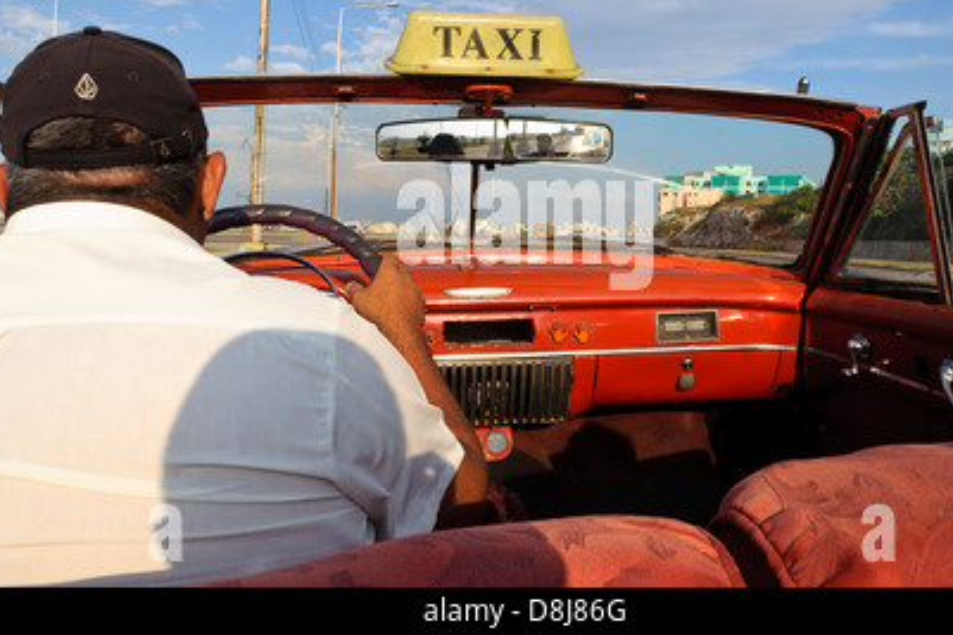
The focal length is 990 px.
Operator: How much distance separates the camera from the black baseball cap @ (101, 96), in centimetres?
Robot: 89.5
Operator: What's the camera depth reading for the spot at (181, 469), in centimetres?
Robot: 78.6
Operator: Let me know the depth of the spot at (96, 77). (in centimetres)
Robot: 89.9
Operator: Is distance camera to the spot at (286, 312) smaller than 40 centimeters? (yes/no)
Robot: No
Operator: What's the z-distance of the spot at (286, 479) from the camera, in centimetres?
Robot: 81.6
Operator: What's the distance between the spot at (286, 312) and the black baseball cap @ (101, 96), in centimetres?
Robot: 26.9
